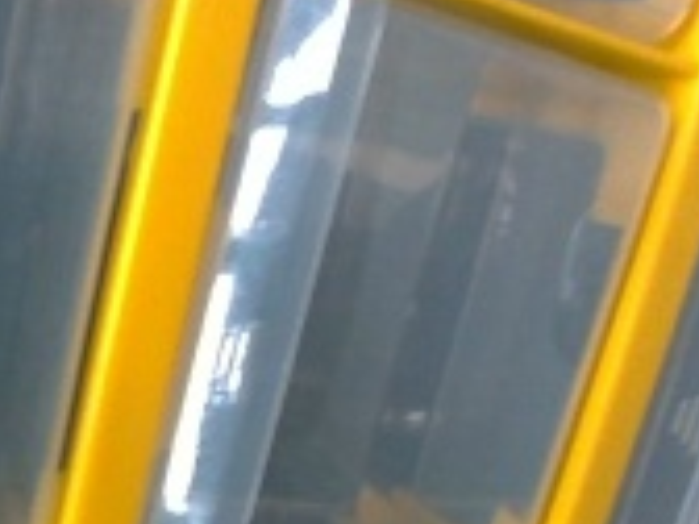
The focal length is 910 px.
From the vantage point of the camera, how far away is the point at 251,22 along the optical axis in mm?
127

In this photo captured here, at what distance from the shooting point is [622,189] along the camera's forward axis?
0.556 ft

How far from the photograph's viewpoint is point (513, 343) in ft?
0.549

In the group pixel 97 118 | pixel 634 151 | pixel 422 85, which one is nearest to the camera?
pixel 97 118

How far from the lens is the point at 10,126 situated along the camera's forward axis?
122 millimetres

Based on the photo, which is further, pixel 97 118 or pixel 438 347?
pixel 438 347

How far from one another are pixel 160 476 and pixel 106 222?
0.129ft

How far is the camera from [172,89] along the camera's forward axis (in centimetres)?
12.5

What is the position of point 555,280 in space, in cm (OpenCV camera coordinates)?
(3.6, 0.4, 16.8)

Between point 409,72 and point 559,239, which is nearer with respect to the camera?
point 409,72

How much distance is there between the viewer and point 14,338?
128 mm

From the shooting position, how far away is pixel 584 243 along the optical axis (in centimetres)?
16.9

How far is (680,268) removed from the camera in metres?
0.176

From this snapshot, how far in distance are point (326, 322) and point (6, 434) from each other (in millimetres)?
53

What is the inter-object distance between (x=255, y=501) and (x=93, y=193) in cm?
5.2

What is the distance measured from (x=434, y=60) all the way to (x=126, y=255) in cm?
5.8

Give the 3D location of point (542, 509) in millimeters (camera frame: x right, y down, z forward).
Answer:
(37, 48, 179)

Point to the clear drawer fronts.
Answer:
(397, 376)
